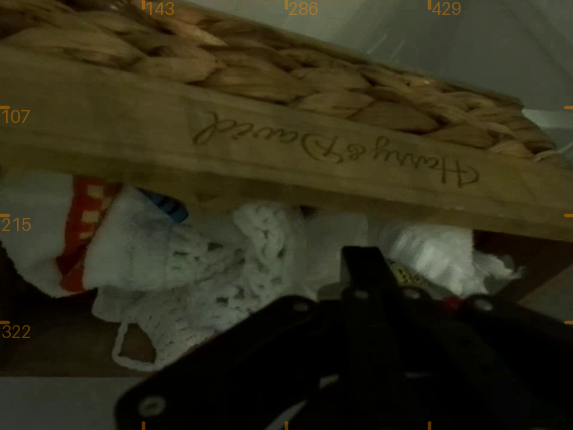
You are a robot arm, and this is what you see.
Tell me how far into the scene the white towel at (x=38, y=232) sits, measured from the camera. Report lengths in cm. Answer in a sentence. Its depth is about 19.5 cm.
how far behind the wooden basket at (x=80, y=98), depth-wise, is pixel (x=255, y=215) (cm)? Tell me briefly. Around 3.9 cm, I think.
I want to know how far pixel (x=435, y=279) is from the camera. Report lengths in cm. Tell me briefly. Around 18.1 cm.
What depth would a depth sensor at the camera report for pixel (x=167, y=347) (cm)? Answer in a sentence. I'd estimate 27.4 cm.
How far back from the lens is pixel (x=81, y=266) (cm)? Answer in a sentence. It's roughly 20.6 cm from the lens.
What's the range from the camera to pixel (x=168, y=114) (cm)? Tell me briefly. 15.3 cm or so.
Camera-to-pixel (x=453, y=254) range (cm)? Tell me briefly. Somewhere near 18.8 cm.
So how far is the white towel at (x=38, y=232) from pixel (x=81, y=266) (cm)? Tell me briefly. Roughly 2.4 cm.
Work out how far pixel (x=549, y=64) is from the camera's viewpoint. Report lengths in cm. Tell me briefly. Around 39.5 cm.
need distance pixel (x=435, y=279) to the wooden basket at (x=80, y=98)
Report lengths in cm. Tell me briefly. About 14.9 cm apart.
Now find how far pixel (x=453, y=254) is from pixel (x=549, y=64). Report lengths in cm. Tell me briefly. About 30.5 cm, straight-line.
